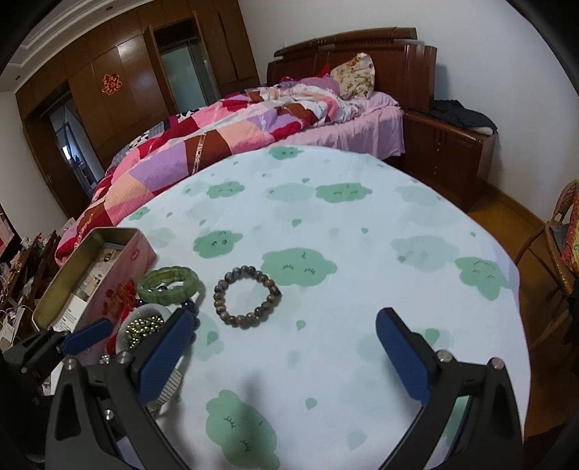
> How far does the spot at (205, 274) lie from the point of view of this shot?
222mm
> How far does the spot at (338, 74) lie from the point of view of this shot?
1261mm
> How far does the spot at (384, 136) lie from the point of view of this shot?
1087mm
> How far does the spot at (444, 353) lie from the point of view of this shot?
62mm
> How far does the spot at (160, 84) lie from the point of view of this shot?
2130mm
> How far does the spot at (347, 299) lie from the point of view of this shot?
170mm
